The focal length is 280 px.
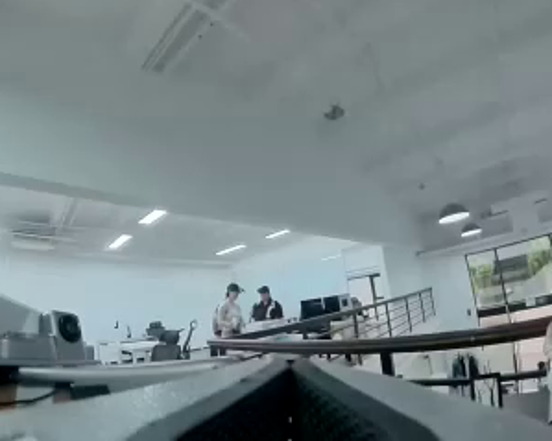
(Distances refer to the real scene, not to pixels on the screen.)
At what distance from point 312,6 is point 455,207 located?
3442 millimetres

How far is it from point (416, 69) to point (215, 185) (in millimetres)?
2673

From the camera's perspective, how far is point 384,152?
14.320 ft

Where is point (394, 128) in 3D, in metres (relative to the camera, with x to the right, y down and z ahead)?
(1.753, -1.386, 3.813)

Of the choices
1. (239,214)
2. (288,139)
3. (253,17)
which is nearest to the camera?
(253,17)

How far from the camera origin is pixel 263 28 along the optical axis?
7.428 feet

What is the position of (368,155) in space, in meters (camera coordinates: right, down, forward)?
(1.552, -1.097, 4.462)

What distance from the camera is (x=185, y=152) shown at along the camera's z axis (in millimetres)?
2553

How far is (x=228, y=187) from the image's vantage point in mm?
2842

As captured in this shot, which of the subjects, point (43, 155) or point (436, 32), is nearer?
point (43, 155)

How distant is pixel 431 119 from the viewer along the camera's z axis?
11.873ft

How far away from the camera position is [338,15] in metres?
2.196

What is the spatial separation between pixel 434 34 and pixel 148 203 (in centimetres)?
331.2

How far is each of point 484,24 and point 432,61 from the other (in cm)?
71.7

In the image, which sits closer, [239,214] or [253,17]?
[253,17]

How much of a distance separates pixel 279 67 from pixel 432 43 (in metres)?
1.708

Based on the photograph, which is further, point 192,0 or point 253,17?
point 253,17

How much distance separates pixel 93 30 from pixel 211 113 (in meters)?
1.344

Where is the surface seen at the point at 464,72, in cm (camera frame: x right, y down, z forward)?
(232.7, -186.0, 278.7)

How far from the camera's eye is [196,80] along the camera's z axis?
266.3 cm

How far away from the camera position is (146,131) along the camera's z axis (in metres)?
2.313

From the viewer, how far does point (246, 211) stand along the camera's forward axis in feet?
9.759

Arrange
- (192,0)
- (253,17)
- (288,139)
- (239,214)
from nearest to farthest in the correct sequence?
(192,0) < (253,17) < (239,214) < (288,139)
